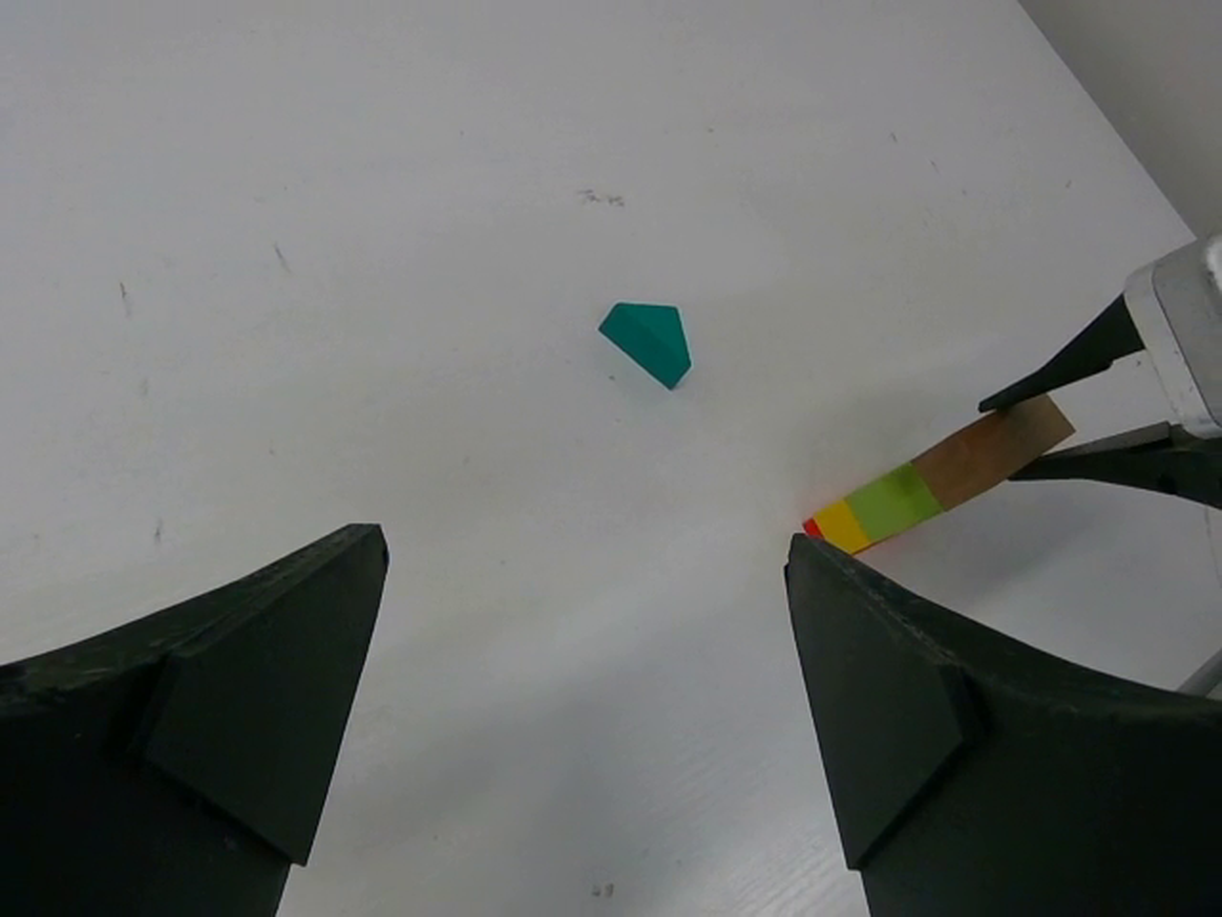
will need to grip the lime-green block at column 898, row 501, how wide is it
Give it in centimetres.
Approx. 2.4 centimetres
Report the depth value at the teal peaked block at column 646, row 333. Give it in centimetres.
Approx. 36.3 centimetres
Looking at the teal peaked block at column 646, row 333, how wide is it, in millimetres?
Approx. 32 millimetres
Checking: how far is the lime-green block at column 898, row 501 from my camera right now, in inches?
Approx. 12.5 inches
